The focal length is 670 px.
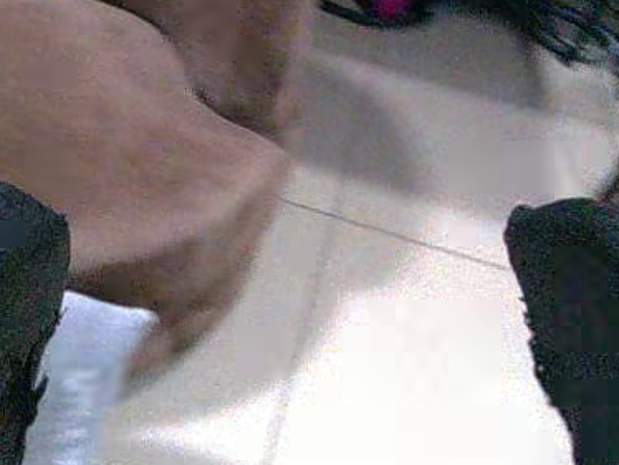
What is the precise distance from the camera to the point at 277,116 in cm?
74.8

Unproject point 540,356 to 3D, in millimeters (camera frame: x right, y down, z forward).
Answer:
(34, 18, 108)

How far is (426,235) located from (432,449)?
386mm

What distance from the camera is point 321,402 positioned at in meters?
0.956

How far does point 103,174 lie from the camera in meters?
0.655

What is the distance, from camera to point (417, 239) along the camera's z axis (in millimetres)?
1204

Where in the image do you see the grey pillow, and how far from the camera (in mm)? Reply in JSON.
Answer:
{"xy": [63, 434], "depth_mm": 566}

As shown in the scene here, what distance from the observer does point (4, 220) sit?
8.0 centimetres

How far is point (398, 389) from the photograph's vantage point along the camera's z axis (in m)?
0.996

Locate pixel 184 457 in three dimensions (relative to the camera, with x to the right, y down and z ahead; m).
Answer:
(-0.160, 0.284, 0.874)

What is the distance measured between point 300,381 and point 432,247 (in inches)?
14.28

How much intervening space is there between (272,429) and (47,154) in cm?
48.0

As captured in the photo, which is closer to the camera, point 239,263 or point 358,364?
point 239,263

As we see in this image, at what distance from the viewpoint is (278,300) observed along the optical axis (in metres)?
1.058

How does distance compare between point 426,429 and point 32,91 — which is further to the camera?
point 426,429

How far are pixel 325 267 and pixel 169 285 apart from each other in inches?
18.49

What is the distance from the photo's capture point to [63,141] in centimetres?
66.0

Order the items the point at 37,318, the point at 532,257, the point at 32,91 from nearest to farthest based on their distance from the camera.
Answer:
the point at 37,318, the point at 532,257, the point at 32,91
